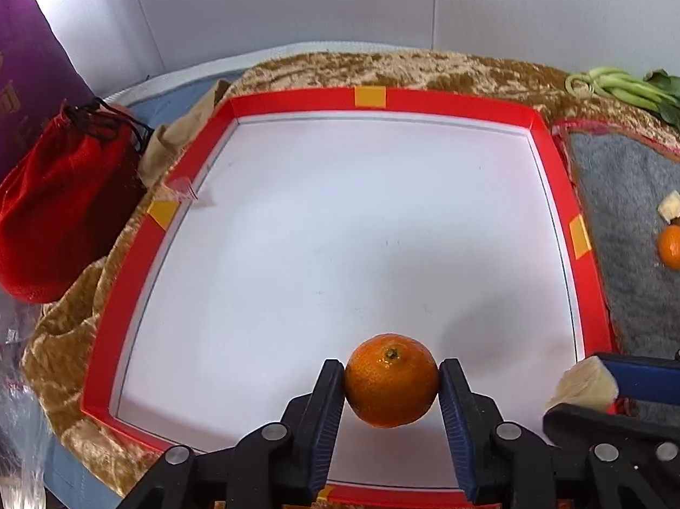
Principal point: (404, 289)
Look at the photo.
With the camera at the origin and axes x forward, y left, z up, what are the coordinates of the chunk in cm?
(10.4, -7.4, -3.9)
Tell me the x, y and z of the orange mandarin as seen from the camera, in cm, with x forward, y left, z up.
(9.8, 0.0, -3.2)
